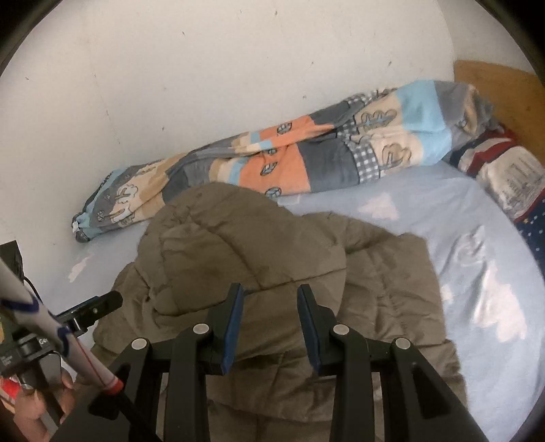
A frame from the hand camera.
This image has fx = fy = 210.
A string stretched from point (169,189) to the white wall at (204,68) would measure 617 mm.
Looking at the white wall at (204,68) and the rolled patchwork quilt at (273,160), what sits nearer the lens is the rolled patchwork quilt.
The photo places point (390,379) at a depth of 54 mm.
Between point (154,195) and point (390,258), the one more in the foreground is point (390,258).
